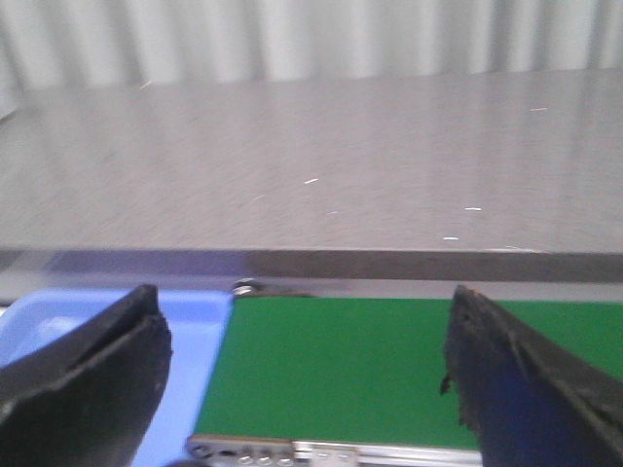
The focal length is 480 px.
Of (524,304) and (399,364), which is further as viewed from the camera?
(524,304)

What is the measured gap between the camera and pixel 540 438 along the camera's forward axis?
0.076 m

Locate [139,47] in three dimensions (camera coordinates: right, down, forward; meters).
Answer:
(-0.376, -0.359, 1.048)

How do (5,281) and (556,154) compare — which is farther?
(556,154)

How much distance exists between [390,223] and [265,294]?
0.159 metres

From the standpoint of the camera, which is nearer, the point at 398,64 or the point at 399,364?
the point at 399,364

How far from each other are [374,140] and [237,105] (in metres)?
0.325

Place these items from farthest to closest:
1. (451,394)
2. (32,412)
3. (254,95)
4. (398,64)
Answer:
(398,64) → (254,95) → (451,394) → (32,412)

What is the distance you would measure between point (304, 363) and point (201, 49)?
2.748ft

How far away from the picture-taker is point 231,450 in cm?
34.6

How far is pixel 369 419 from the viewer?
35.4 centimetres

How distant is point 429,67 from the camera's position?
3.371 feet

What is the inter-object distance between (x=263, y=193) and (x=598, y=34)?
0.809m

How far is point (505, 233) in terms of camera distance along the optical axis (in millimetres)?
499

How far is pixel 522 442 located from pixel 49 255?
553mm

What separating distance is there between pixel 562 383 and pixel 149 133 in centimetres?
82.2

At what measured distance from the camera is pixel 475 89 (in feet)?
3.033

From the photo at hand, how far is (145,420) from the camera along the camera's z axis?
0.097m

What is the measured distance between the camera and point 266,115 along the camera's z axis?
866 millimetres

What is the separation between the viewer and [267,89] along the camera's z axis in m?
1.007

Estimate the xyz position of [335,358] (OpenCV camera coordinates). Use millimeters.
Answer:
(19, 124, 404)

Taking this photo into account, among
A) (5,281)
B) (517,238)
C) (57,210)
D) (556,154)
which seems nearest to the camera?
(517,238)

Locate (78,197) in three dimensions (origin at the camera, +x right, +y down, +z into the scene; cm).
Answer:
(-30.3, -1.8, 62.3)
